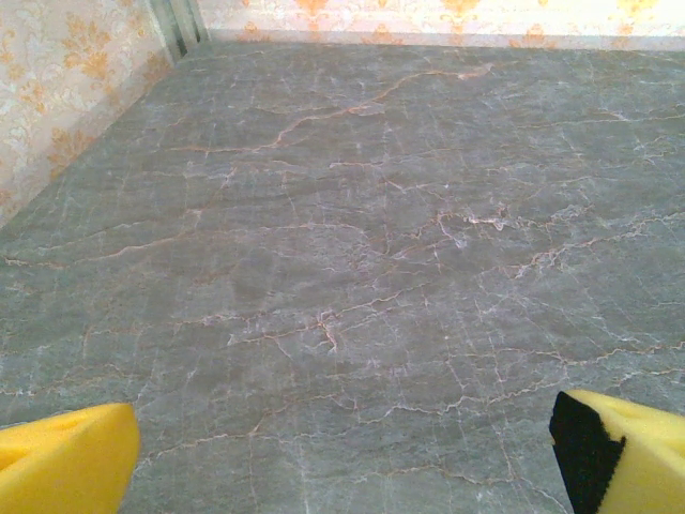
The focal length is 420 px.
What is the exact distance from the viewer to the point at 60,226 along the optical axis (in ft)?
0.855

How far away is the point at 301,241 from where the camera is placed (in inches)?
9.13

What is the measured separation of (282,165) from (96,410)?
0.215 m

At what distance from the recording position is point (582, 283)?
19.7cm

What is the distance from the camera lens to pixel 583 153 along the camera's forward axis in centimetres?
25.8

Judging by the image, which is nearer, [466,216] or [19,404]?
[19,404]

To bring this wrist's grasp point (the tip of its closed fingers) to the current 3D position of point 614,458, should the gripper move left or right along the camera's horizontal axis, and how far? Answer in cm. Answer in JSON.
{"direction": "right", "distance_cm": 4.7}

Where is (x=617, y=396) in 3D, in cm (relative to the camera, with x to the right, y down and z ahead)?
(10.9, 5.4, 16.2)

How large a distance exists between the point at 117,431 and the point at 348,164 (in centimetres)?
21.6

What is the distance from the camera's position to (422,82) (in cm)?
33.3

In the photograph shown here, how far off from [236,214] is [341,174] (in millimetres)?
71

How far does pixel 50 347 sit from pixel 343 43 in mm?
345

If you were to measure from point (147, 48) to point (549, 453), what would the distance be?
47.8 centimetres

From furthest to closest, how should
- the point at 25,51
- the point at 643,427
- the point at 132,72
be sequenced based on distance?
the point at 132,72
the point at 25,51
the point at 643,427

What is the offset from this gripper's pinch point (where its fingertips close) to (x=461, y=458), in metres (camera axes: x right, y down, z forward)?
(0.044, 0.039, 0.059)

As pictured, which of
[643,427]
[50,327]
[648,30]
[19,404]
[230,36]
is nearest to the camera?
[643,427]

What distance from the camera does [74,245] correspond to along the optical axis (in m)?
0.247

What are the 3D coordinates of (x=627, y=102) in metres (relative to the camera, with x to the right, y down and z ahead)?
(0.201, -0.108, 0.289)

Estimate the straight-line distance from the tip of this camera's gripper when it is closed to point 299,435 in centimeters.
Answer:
8.0

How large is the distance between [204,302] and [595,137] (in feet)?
0.848

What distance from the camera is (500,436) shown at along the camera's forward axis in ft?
0.513

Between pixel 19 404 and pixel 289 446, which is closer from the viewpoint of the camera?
pixel 289 446

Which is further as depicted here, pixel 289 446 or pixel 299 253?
pixel 299 253

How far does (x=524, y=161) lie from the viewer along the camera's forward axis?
25.8 centimetres

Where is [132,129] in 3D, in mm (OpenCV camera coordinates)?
(-161, -102, 329)

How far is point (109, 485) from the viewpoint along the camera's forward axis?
8.4 centimetres

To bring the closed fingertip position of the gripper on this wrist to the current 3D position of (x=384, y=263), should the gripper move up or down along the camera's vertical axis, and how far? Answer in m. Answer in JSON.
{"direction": "up", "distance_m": 0.032}
